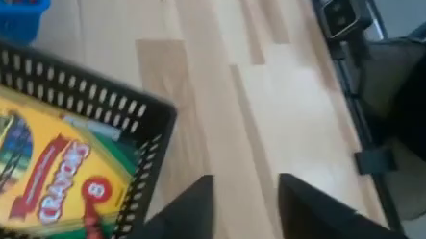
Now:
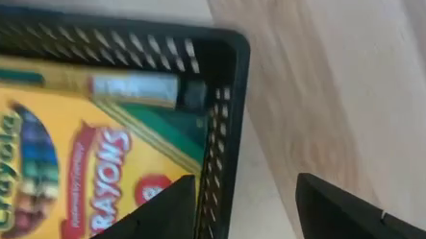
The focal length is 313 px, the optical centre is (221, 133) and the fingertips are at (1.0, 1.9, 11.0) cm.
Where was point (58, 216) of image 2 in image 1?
[15, 194]
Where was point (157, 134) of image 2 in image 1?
[109, 153]
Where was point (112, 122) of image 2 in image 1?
[80, 139]
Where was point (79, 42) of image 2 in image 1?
[73, 90]
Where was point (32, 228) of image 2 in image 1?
out of view
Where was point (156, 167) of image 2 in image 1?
[102, 172]
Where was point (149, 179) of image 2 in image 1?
[95, 179]
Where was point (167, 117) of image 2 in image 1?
[117, 144]
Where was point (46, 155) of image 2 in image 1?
[24, 148]
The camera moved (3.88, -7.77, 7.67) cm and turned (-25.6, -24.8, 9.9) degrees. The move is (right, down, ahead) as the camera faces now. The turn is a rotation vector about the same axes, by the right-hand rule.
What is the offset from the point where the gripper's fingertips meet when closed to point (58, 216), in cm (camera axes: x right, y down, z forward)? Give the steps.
Same point in image 1: (15, 194)
Lens distortion: small
Without the rotation = (15, 194) rotated by (25.6, 24.8, -9.9) degrees = (175, 71)
Disparity in y = 71 - 216 = -145 px
Pixels from centre = 71 - 133 = -62 px
Depth = (focal length · move down - pixels from centre · move ahead) / disparity = (313 · (-7.77) - (-62) · 7.67) / (-145) = (-2432.01 - (-475.54)) / (-145) = -1956.47 / (-145) = 13.5 cm
Right of the camera = (x - centre x) · depth / focal length = (58 - 221) · 13.5 / 313 = -7.0 cm
Down from the camera = (y - centre y) · depth / focal length = (216 - 133) · 13.5 / 313 = 3.6 cm
From the fingertips = (right, down, depth) - fingertips = (-7.0, 3.6, 13.5) - (1.0, 1.9, 11.0) = (-8.0, 1.7, 2.5) cm
Would the fingertips close on that exact spot? no
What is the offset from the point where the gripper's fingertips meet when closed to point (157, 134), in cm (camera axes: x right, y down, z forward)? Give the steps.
Same point in image 1: (109, 153)
Lens distortion: small
Without the rotation = (109, 153) rotated by (25.6, 24.8, -9.9) degrees = (241, 16)
Disparity in y = 16 - 134 = -118 px
Pixels from centre = 16 - 133 = -117 px
Depth = (focal length · move down - pixels from centre · move ahead) / disparity = (313 · (-7.77) - (-117) · 7.67) / (-118) = (-2432.01 - (-897.39)) / (-118) = -1534.62 / (-118) = 13.0 cm
Right of the camera = (x - centre x) · depth / focal length = (157 - 221) · 13.0 / 313 = -2.7 cm
Down from the camera = (y - centre y) · depth / focal length = (134 - 133) · 13.0 / 313 = 0.0 cm
From the fingertips = (right, down, depth) - fingertips = (-2.7, 0.0, 13.0) - (1.0, 1.9, 11.0) = (-3.7, -1.9, 2.0) cm
Would the fingertips close on that exact spot? no
